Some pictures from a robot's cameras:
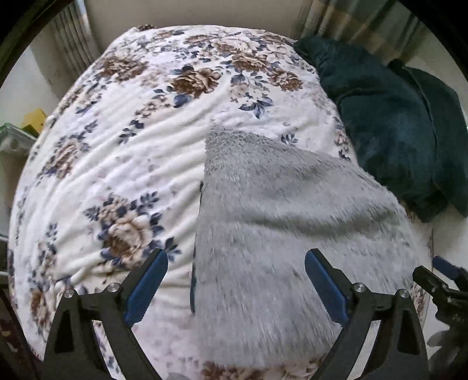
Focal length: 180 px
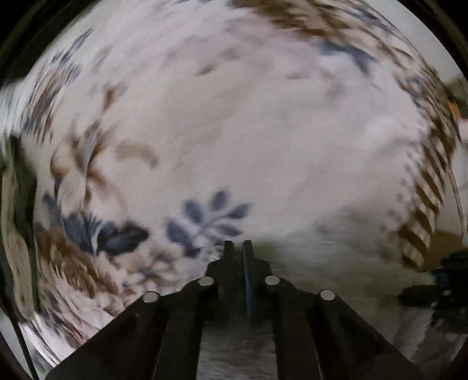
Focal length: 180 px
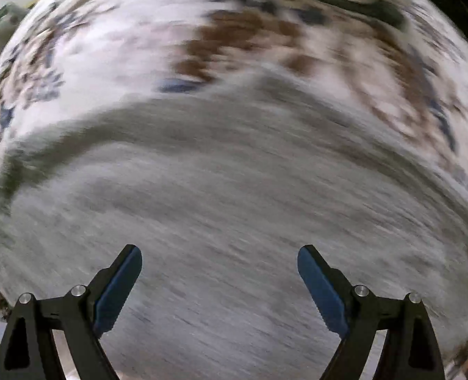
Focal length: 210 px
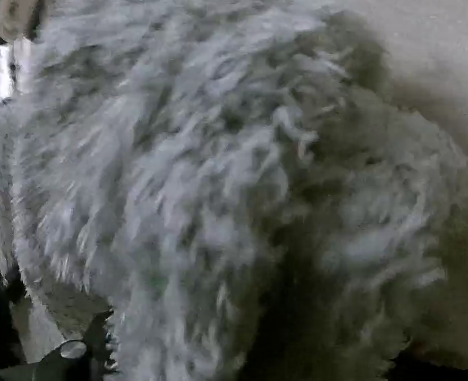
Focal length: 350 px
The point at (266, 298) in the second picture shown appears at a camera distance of 3.0 in.
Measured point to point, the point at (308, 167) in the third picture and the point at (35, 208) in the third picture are 12.1 in apart.
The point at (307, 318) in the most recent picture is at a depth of 2.4 in.
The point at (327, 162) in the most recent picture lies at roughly 2.4 in from the camera.
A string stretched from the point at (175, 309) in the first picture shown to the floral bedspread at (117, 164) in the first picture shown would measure 12.6 in.
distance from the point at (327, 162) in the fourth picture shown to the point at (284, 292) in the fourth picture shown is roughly 1.0 in
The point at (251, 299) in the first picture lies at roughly 4.8 in from the camera.
